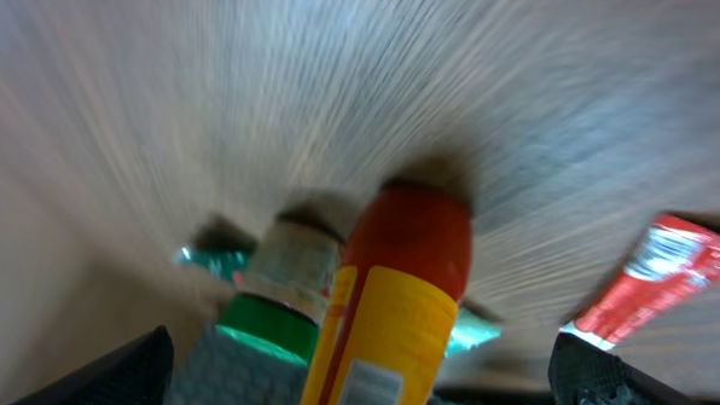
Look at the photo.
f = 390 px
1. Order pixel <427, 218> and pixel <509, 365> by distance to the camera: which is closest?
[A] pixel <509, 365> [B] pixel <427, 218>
B
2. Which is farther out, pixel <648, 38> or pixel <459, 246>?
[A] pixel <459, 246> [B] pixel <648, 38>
A
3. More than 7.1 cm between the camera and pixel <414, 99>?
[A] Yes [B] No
A
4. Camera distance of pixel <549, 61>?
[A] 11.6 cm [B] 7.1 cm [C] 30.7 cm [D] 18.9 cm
A
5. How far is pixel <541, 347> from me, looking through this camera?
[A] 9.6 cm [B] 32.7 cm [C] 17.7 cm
B
